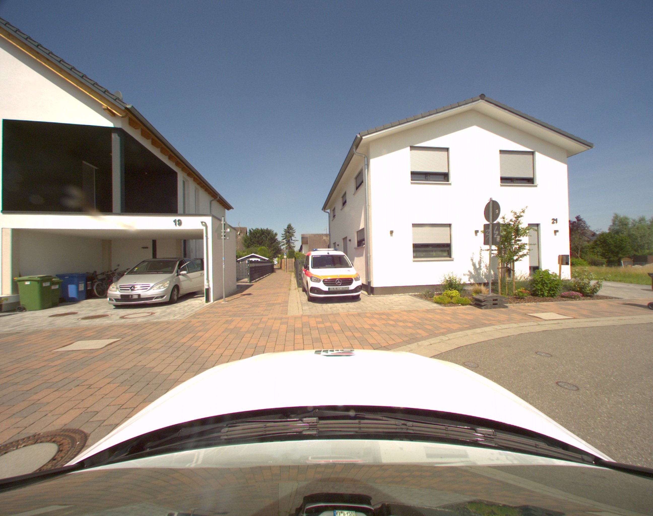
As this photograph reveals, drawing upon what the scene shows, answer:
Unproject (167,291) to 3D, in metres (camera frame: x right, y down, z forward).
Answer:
(-5.26, 1.09, 7.85)

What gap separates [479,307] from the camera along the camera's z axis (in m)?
6.69

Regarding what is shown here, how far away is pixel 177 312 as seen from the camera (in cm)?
676

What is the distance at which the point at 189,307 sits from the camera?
756 cm

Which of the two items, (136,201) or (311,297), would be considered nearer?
(311,297)

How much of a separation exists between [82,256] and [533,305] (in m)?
16.7

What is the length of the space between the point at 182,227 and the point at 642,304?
13.9 meters

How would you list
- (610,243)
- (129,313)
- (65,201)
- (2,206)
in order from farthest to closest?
(610,243) > (65,201) > (2,206) > (129,313)

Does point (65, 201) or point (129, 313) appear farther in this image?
point (65, 201)

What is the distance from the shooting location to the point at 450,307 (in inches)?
270

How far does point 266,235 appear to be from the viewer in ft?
142

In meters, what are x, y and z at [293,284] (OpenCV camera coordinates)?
(-2.36, 1.72, 15.16)

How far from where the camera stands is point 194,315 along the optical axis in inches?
249

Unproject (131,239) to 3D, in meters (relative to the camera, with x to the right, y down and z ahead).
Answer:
(-9.53, -0.81, 11.65)

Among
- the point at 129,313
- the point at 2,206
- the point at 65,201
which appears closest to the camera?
the point at 129,313

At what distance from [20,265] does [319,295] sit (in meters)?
9.51

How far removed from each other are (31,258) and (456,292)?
14593 mm

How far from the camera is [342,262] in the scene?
1017cm

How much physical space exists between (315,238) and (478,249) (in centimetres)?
5111

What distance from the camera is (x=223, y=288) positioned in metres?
10.1

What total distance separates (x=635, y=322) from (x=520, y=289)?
277 cm

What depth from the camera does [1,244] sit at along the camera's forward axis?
7.53m

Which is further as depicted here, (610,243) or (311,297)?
(610,243)
